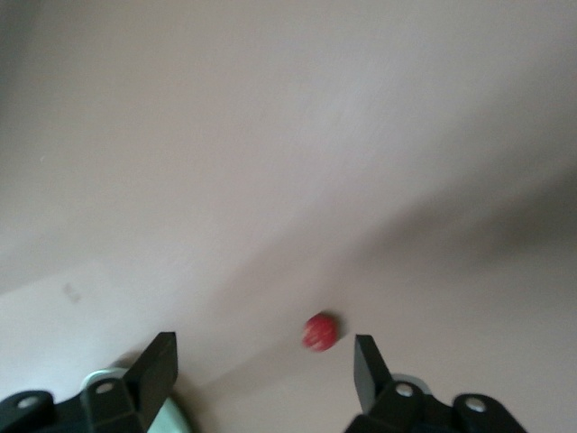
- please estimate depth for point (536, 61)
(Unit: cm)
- 20.1 cm
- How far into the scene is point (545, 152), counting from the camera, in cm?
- 21.2 cm
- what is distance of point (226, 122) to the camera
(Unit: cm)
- 30.3 cm
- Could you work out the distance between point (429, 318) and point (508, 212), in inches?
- 4.0 in
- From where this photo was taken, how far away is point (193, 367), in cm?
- 42.5 cm
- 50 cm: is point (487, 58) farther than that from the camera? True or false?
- False
